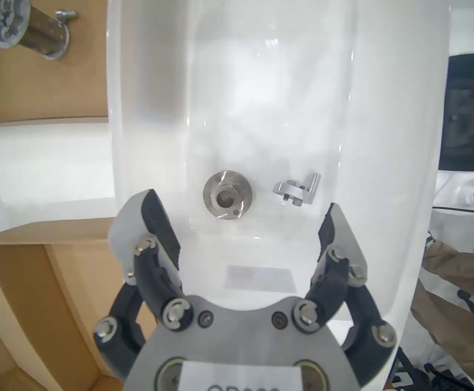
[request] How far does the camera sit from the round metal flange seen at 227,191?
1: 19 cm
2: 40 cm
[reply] 1: 19 cm
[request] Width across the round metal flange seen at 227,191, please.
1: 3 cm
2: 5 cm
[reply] 2: 5 cm
